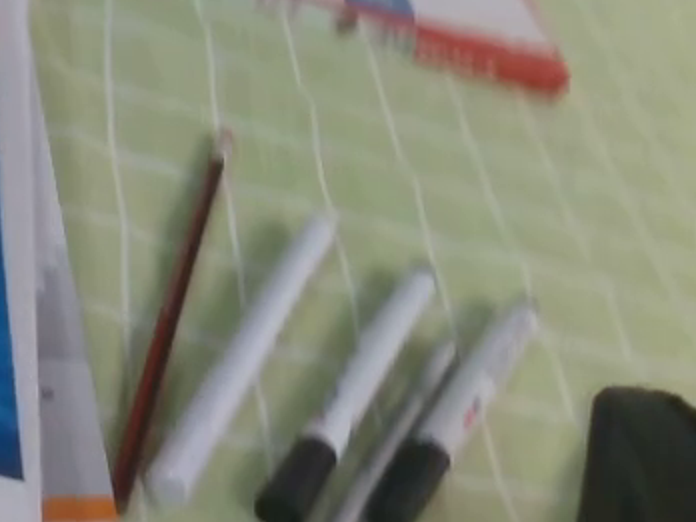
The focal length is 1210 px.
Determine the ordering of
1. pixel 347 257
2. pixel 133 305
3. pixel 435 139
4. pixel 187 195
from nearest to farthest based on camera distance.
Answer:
1. pixel 133 305
2. pixel 187 195
3. pixel 347 257
4. pixel 435 139

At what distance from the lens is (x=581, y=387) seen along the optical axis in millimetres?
499

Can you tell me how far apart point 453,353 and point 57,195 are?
163 mm

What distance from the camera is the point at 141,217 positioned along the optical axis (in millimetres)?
422

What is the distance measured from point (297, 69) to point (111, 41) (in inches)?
3.73

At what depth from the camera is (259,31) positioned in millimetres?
544

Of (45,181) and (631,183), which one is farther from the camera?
(631,183)

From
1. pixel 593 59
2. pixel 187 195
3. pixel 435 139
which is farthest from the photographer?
pixel 593 59

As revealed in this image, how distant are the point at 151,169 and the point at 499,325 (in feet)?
0.48

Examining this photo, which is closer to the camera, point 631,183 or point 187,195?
point 187,195

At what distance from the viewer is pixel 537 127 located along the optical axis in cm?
62.6

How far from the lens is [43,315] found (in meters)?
0.34

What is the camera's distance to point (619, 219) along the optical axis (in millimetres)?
606

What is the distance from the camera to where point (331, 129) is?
1.720 ft

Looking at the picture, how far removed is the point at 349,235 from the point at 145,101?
9.6cm

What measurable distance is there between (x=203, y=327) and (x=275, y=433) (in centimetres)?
4.4

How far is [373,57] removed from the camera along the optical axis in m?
0.58

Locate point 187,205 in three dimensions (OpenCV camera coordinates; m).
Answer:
(-0.059, -0.020, 0.440)

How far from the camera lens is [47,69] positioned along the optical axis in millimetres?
447

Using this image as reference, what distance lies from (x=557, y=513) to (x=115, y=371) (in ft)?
0.56

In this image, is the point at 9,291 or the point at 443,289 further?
the point at 443,289

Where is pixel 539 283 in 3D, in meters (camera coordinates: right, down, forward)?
(0.081, 0.009, 0.532)

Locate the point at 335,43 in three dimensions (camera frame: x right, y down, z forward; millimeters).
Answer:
(-6, -104, 574)
